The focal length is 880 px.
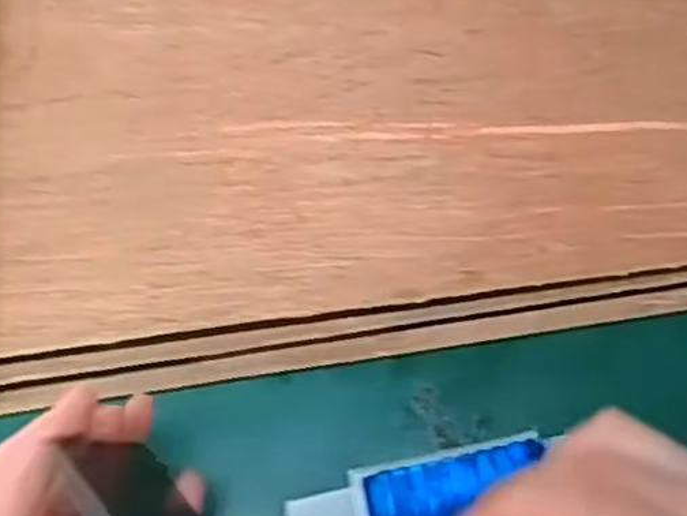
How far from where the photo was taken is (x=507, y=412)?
1.306 feet

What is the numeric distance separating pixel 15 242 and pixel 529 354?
0.217 metres

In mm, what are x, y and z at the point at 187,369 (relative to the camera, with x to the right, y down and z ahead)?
(-61, 44, 366)

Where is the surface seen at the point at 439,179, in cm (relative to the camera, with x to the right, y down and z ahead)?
(4.1, -3.3, 36.7)

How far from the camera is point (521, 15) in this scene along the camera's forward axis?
0.405 m

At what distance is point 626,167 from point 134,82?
21.5 cm

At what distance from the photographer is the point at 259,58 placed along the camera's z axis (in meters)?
0.388

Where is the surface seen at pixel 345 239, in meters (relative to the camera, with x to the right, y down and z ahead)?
(0.001, -0.008, 0.357)

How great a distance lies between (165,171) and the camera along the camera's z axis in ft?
1.195

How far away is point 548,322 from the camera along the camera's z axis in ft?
1.244

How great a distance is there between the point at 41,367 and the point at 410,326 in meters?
0.144

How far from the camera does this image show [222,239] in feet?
1.163

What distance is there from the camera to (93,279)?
1.134ft

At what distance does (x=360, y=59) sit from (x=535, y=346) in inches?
5.89

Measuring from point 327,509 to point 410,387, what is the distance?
0.201 ft

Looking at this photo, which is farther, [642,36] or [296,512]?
[642,36]

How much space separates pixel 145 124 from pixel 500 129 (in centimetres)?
15.0

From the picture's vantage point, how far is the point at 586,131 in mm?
378

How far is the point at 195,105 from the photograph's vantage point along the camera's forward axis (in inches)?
14.82
